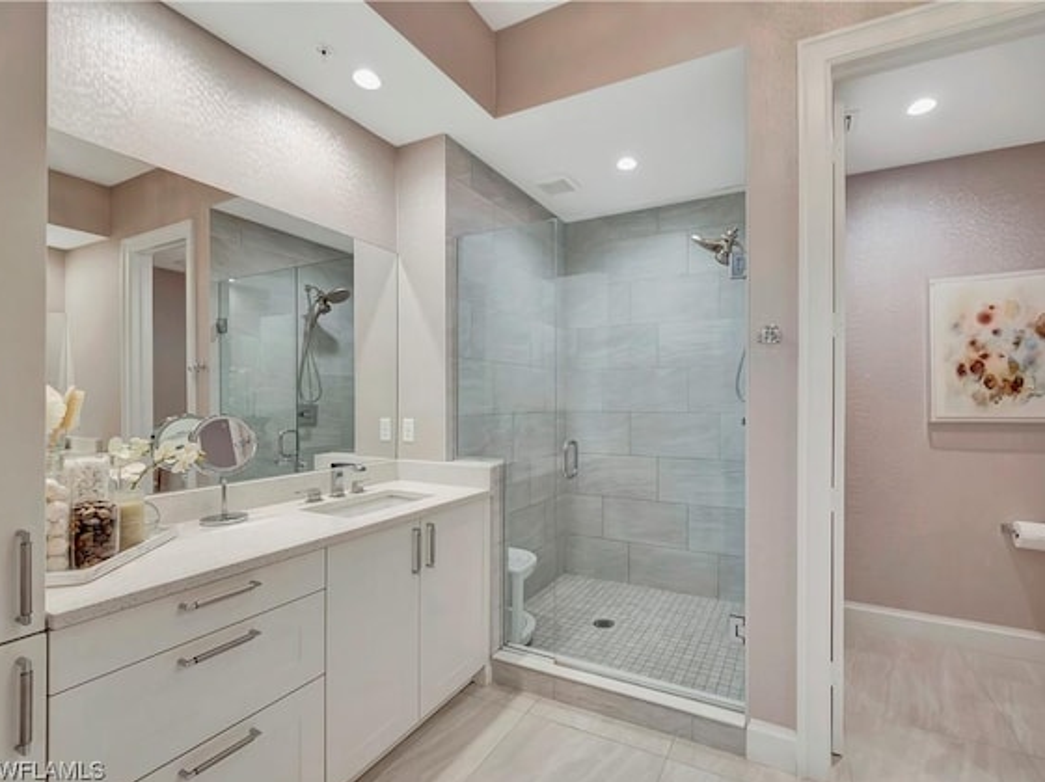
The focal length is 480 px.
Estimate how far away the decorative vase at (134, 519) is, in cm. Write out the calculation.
Endpoints: (137, 488), (137, 545)
Actual span ≈ 15.4 cm
Apparent span = 545 - 488 = 57 px
Depth = focal length · actual span / apparent span = 480 · 15.4 / 57 = 129.7 cm
